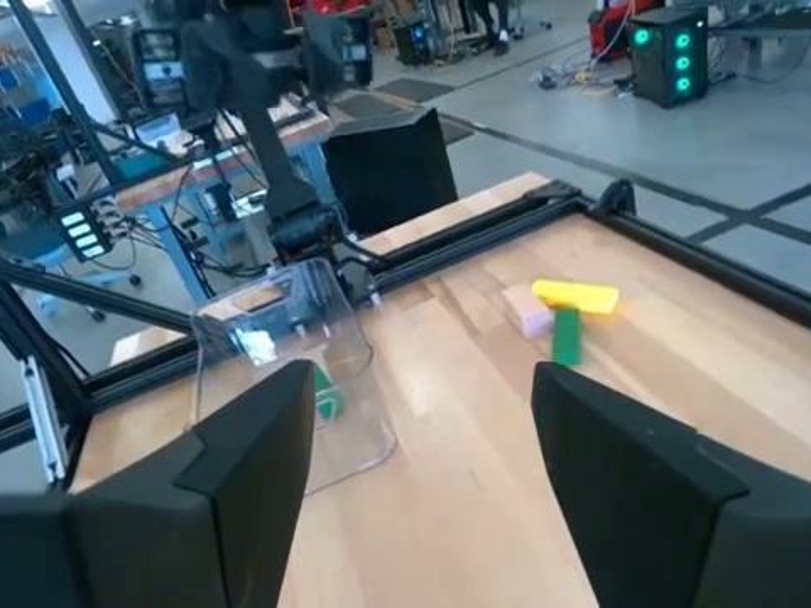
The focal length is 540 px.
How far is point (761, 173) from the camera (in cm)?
234.1
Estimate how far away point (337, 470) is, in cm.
48.6
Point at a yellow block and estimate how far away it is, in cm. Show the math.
Position in the image: (593, 298)
Opposite edges: (532, 292), (615, 301)
Size in pixels = √((615 - 532)² + (301 - 292)²) = 83 px
Actual size ≈ 8.4 cm
Distance = focal length · actual size / size in pixels = 540 · 8.4 / 83 = 54.7 cm
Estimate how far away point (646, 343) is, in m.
0.51
